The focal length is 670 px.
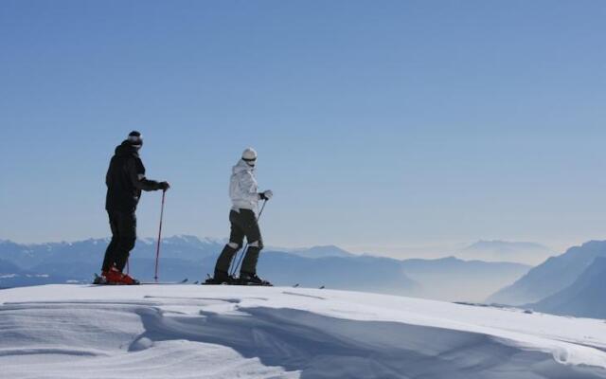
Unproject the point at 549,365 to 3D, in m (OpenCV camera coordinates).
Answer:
(2.04, 1.45, 5.54)

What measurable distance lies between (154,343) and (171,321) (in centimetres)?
47

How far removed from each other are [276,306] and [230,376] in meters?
1.51

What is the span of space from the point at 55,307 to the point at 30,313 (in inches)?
10.2

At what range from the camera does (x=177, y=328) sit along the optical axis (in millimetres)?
6660

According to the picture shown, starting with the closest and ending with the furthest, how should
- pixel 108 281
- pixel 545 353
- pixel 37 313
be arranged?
pixel 545 353 → pixel 37 313 → pixel 108 281

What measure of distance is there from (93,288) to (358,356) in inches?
219

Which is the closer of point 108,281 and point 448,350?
point 448,350

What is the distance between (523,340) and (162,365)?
3220mm

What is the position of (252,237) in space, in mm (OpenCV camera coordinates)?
(-991, 935, 13086)

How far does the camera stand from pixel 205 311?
274 inches

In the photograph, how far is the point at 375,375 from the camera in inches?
224

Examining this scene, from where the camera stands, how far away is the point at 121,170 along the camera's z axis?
1195cm

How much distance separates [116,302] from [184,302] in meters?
0.74

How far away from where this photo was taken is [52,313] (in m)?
6.89

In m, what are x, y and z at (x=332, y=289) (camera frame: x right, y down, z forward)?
(0.55, 1.83, 12.23)

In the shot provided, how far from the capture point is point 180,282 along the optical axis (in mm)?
13953

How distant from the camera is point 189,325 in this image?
21.9ft

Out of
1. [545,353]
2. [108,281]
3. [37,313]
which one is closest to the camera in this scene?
[545,353]

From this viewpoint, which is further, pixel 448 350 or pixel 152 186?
pixel 152 186

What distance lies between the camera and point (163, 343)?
625 centimetres

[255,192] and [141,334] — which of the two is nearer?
[141,334]

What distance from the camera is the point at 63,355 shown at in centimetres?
604
